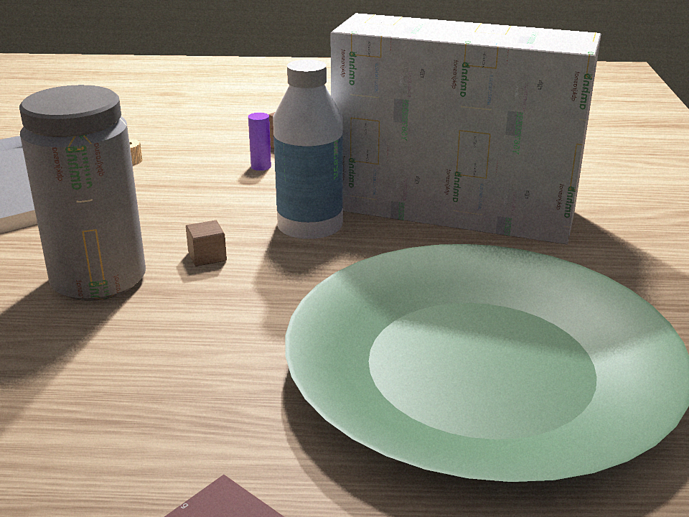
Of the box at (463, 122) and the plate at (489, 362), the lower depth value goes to the plate.
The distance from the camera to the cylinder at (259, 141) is 79.8 cm.
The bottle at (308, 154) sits 65.8 cm from the camera.
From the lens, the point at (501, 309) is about 59.5 cm away.
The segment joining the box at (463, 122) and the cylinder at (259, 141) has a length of 21.8 cm.
